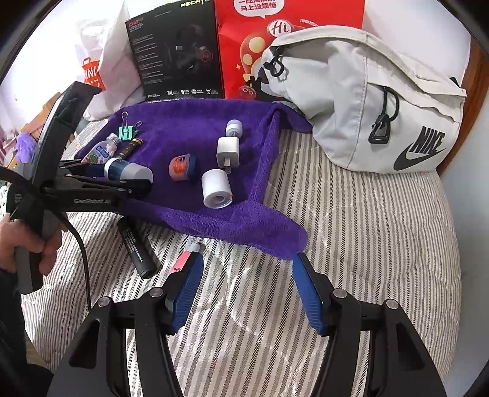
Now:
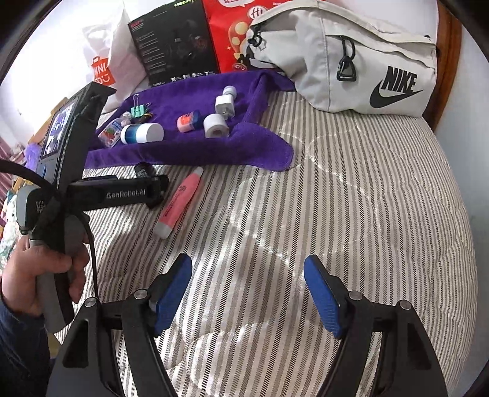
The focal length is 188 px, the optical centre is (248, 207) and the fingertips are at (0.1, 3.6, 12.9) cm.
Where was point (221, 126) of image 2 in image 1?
[224, 192]
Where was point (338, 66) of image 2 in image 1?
[372, 124]
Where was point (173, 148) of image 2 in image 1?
[166, 217]
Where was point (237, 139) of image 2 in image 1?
[246, 228]
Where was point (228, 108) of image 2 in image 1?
[232, 159]
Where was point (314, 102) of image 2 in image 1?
[332, 156]
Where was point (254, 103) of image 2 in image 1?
[266, 163]
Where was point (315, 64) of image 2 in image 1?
[346, 117]
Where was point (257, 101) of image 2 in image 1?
[270, 158]
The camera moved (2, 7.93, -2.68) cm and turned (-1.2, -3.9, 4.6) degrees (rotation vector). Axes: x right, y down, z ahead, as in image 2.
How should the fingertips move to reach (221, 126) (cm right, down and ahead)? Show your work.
In image 1: (224, 192)
Lens distortion: too large to triangulate
Depth ≈ 20.7 cm
Right of the camera ≈ -3.2 cm
Down from the camera ≈ -9.7 cm
From the fingertips = (right, down, depth) - fingertips = (-3.2, -9.7, 20.7) - (0.1, 3.6, 12.9) = (-3.3, -13.3, 7.8) cm
Between the fingers? no
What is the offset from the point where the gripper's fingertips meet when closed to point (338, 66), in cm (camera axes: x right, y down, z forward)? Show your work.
In image 1: (372, 124)
Lens distortion: too large to triangulate
Depth ≈ 17.2 cm
Right of the camera ≈ 11.7 cm
Down from the camera ≈ -18.5 cm
From the fingertips = (right, down, depth) - fingertips = (11.7, -18.5, 17.2) - (0.1, 3.6, 12.9) = (11.6, -22.1, 4.3) cm
Between the fingers? no
